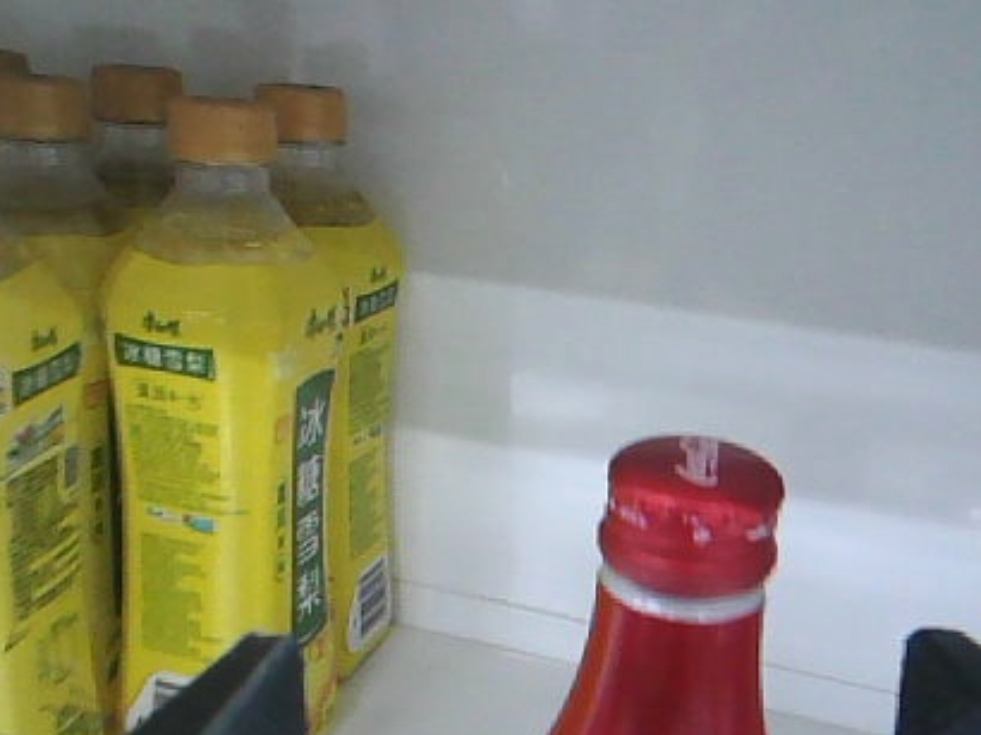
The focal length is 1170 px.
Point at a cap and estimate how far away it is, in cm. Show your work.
Location: (690, 518)
Opposite edges: (609, 505), (773, 526)
Apparent size = √((773 - 609)² + (526 - 505)²) = 165 px
Real size ≈ 2.5 cm
Distance from the camera = focal length × real size / apparent size = 1170 × 2.5 / 165 = 17.7 cm
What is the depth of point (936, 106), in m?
0.375
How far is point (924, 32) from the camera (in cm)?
36.9
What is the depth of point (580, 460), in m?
0.451
